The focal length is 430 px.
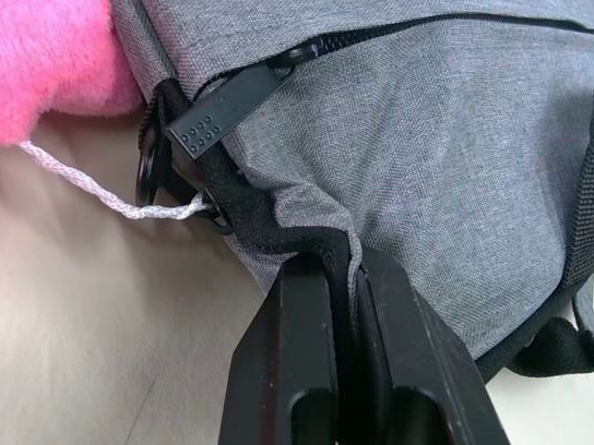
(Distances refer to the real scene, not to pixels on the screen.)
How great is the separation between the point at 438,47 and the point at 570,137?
7.2cm

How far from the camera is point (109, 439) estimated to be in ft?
0.35

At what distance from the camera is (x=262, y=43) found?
0.10 meters

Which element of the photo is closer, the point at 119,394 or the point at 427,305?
the point at 427,305

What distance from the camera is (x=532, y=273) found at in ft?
0.41

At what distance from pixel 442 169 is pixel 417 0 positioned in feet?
0.17

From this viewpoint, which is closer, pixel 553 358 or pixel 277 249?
pixel 277 249

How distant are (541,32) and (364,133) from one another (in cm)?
10.8

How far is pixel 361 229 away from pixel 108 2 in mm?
78

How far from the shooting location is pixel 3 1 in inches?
3.35

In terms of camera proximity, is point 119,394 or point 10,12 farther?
point 119,394

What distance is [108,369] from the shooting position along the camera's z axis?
11.2 centimetres

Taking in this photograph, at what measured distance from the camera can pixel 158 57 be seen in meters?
0.10

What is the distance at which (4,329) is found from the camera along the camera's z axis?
0.339 feet

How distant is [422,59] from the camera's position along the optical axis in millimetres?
122

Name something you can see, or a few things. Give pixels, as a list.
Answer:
- thin white string (94, 187)

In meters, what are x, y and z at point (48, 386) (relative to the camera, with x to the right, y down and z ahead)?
(-0.060, 0.040, 0.104)

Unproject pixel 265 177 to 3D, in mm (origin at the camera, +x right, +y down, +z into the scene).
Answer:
(-7, -10, 97)
